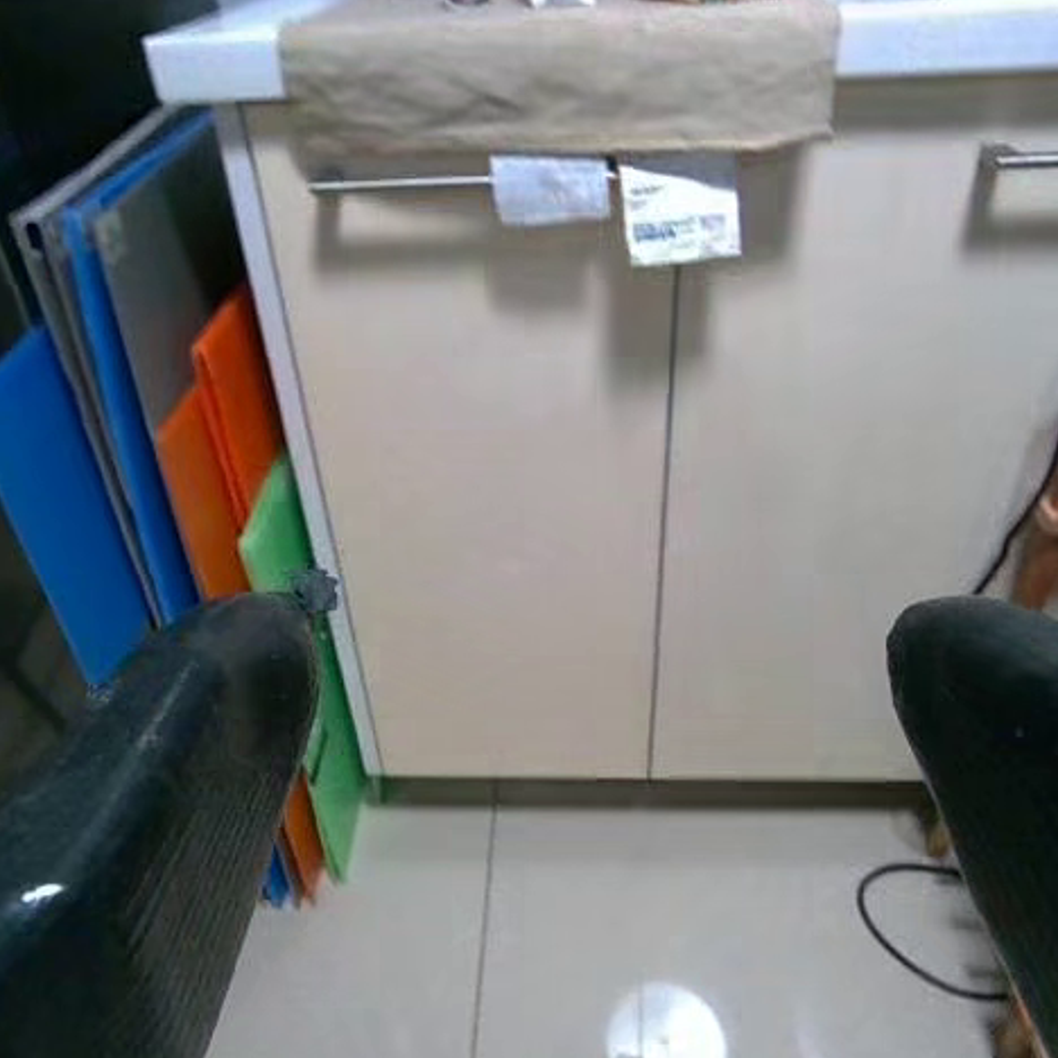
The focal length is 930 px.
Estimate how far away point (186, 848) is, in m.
0.068
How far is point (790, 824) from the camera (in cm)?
94.9
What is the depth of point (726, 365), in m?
0.661
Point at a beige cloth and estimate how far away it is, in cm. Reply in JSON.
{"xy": [385, 73], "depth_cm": 54.6}
